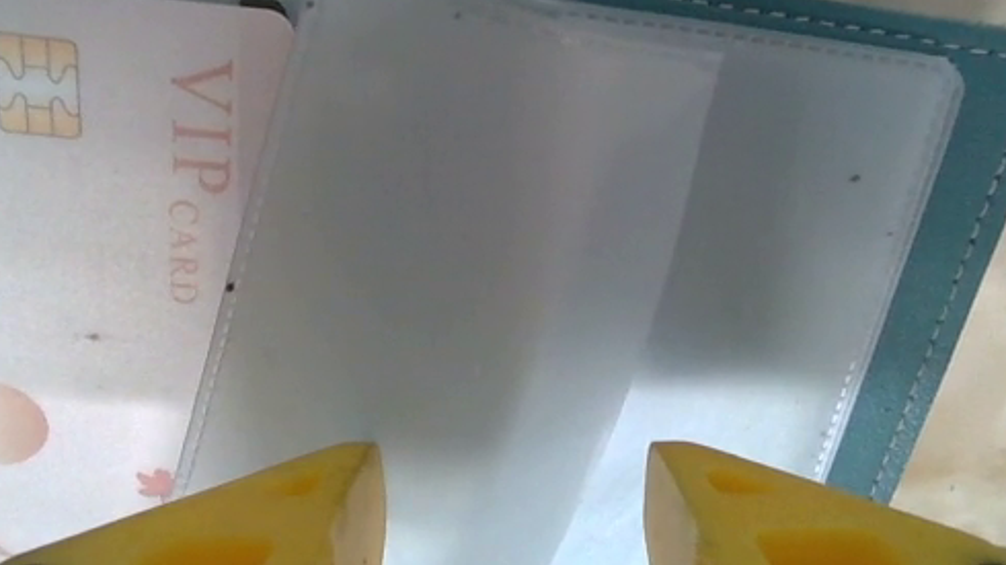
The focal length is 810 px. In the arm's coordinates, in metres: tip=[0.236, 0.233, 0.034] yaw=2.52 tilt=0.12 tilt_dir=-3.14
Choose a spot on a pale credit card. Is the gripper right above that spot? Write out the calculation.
Pale credit card: pixel (81, 270)
Where the gripper would land: (506, 413)
Gap right in the image ~ -0.051 m
Gap up in the image ~ 0.021 m
Image right, in the arm's axes = (cos(yaw), sin(yaw)) = (cos(2.52), sin(2.52)) = (-0.813, 0.582)
Image up, in the arm's axes = (-sin(yaw), cos(yaw)) = (-0.582, -0.813)
Move = gap right * image right + gap up * image up = -0.051 * (-0.813, 0.582) + 0.021 * (-0.582, -0.813) = (0.029, -0.047) m
New position = tip + move = (0.236, 0.233) + (0.029, -0.047) = (0.265, 0.186) m
Length of the move = sqrt(0.029**2 + (-0.047)**2) = 0.055 m
Lined up (within 0.02 m)? 0.055 >= 0.02, so no
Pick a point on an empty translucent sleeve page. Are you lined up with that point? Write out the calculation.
Empty translucent sleeve page: pixel (471, 290)
Where the gripper would land: (506, 413)
Gap right in the image ~ -0.004 m
Gap up in the image ~ 0.018 m
Image right, in the arm's axes = (cos(yaw), sin(yaw)) = (cos(2.52), sin(2.52)) = (-0.813, 0.582)
Image up, in the arm's axes = (-sin(yaw), cos(yaw)) = (-0.582, -0.813)
Move = gap right * image right + gap up * image up = -0.004 * (-0.813, 0.582) + 0.018 * (-0.582, -0.813) = (-0.007, -0.017) m
New position = tip + move = (0.236, 0.233) + (-0.007, -0.017) = (0.229, 0.216) m
Length of the move = sqrt((-0.007)**2 + (-0.017)**2) = 0.018 m
Lined up (within 0.02 m)? 0.018 < 0.02, so yes
